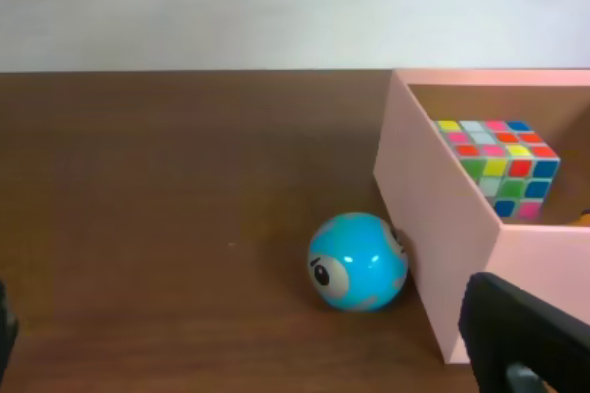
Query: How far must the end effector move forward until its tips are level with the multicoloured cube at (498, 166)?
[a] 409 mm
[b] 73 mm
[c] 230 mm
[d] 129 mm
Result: c
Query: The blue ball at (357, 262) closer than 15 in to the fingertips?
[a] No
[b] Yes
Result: b
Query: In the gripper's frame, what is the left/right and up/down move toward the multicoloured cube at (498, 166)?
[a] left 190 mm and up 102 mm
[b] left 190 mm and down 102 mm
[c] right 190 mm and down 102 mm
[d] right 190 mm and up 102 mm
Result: c
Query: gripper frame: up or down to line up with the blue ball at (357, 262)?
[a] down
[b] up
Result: a
